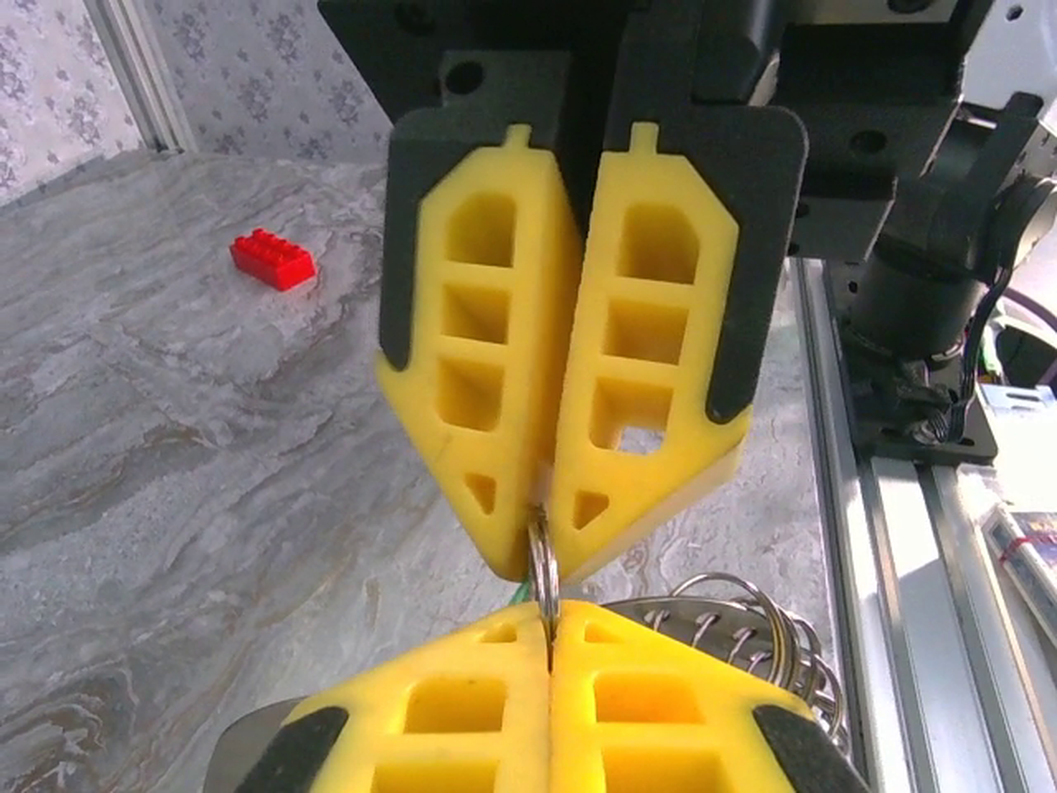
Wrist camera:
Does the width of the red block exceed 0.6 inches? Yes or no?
yes
